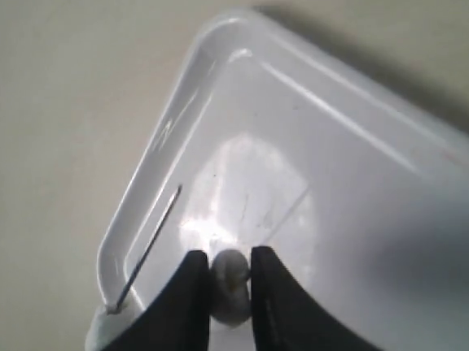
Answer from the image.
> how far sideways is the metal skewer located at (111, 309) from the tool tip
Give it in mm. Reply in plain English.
Laterally, the metal skewer located at (111, 309) lies away from the gripper tips by 72 mm left.
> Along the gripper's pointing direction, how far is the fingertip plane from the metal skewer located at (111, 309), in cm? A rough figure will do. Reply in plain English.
The forward distance from the fingertips along the gripper's pointing direction to the metal skewer located at (111, 309) is 11 cm.
